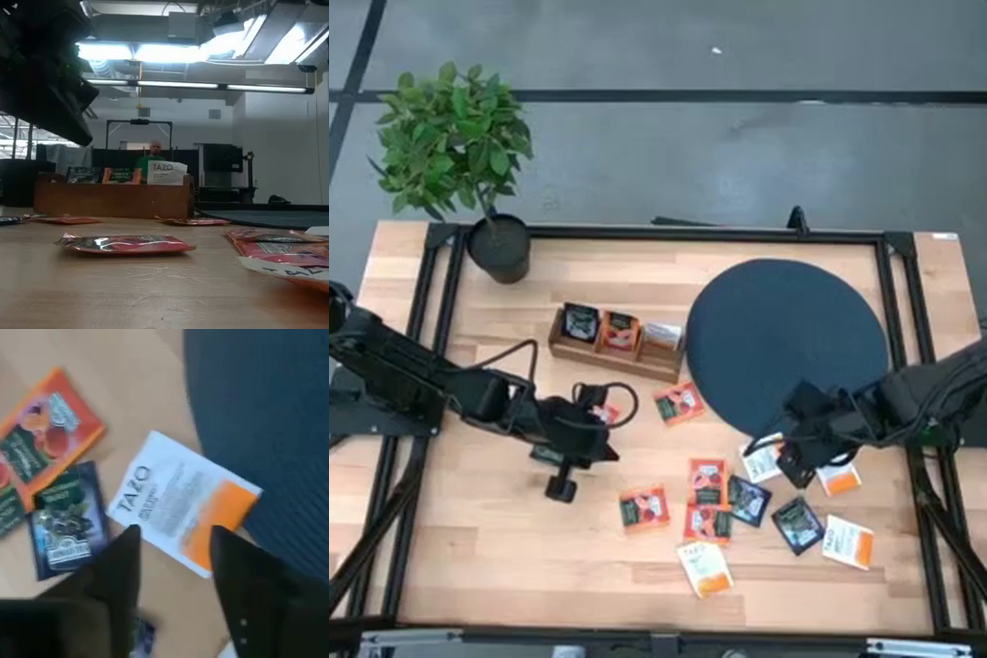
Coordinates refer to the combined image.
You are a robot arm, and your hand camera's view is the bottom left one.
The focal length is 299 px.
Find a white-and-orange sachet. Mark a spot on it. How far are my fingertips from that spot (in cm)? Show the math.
Where the fingertips would meet: at (179, 543), depth: about 10.9 cm
White-and-orange sachet: at (179, 513), depth: about 19.4 cm
Forward = object depth - fingertip depth = 19.4 - 10.9 = 8.5 cm
Right of the fingertips: about 0.8 cm
Down from the fingertips: about -0.5 cm
Distance = sqrt(forward^2 + right^2 + down^2) = sqrt(8.5^2 + 0.8^2 + (-0.5)^2) = 8.6 cm
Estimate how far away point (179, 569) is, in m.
0.196
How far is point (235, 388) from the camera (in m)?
0.183
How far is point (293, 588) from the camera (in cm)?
6.3
